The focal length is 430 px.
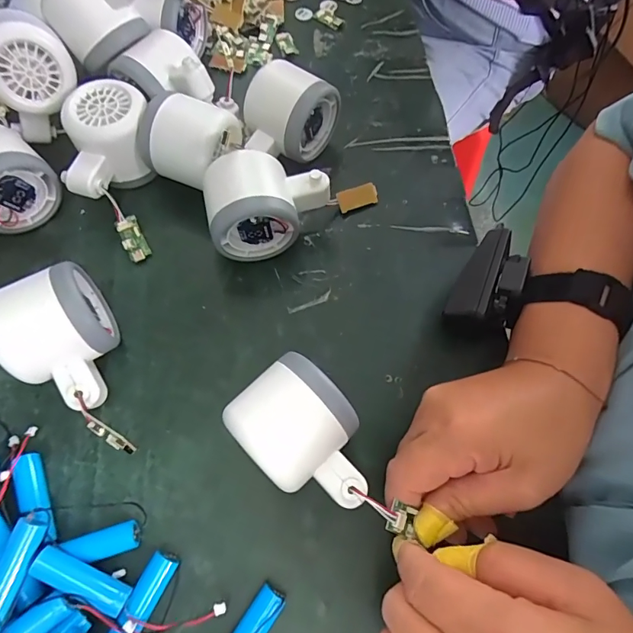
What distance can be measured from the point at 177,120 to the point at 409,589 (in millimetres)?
309

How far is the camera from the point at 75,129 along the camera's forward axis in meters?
0.294

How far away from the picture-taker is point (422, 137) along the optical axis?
0.359 metres

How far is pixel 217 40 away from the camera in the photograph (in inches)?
15.41

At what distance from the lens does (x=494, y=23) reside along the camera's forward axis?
0.596 meters

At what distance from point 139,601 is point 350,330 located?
0.192 metres

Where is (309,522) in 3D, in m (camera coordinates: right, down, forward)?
(-0.004, 0.118, 0.246)

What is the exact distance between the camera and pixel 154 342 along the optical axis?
11.23 inches

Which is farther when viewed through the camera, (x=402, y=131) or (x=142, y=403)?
(x=402, y=131)

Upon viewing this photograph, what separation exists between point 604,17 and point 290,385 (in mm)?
870

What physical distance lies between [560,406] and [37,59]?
39.4 centimetres

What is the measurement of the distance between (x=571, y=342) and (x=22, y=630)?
0.310 metres

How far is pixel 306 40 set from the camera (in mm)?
401

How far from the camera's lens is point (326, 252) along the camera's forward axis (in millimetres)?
318

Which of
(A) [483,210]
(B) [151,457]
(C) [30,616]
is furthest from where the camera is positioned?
(A) [483,210]

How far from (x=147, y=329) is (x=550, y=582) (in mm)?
257

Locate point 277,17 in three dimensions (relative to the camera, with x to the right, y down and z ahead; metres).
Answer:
(-0.036, -0.280, 0.402)

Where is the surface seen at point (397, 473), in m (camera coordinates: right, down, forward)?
(0.041, 0.080, 0.219)

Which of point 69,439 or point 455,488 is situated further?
point 69,439

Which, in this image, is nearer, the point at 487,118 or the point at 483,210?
the point at 487,118

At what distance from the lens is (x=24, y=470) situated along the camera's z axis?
0.797 feet

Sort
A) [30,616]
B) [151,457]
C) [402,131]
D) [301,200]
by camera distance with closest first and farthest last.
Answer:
1. [30,616]
2. [151,457]
3. [301,200]
4. [402,131]

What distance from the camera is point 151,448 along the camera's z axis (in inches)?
10.28
